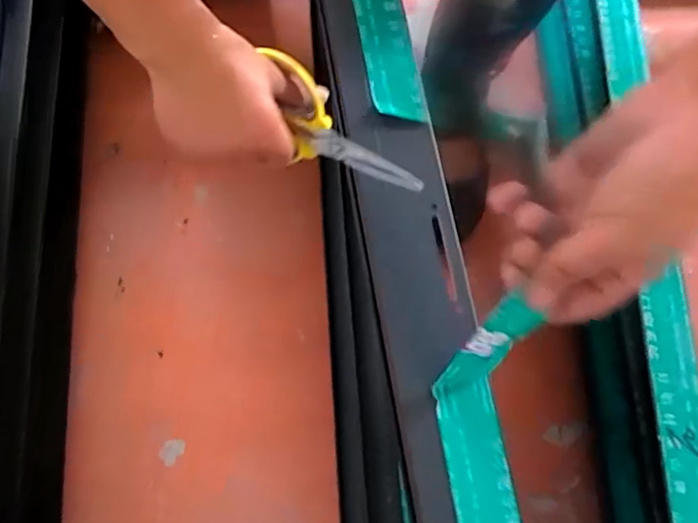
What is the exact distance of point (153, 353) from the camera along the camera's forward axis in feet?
2.396

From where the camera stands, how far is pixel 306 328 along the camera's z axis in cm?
75.2

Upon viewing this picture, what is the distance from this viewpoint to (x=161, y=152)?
78.9 cm

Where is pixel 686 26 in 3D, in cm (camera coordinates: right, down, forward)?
(49.6, -35.6, 93.5)

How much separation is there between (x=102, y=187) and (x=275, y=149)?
0.478 metres

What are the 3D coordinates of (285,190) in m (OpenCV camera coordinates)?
(-0.093, -0.100, 0.792)

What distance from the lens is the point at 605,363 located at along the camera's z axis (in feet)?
2.349

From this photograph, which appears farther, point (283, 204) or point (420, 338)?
point (283, 204)

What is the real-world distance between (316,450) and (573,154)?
497mm

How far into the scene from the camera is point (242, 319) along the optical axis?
29.81 inches

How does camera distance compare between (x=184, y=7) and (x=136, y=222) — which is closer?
(x=184, y=7)

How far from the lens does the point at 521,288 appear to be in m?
0.320

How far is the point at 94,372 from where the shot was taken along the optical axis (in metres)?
0.711

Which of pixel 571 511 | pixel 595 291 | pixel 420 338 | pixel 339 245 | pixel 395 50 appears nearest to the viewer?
pixel 595 291

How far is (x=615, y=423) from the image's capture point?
2.306ft

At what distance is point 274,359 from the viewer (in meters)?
0.744

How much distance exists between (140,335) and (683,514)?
60.0 cm

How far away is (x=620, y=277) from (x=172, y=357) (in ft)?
1.882

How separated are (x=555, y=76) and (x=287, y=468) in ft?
2.035

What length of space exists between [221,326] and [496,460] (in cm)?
42.7

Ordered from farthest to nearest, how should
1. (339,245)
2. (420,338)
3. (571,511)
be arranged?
(571,511) > (339,245) > (420,338)

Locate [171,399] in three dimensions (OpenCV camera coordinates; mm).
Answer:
(-231, 178, 718)

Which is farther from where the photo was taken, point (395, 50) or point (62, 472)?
point (62, 472)
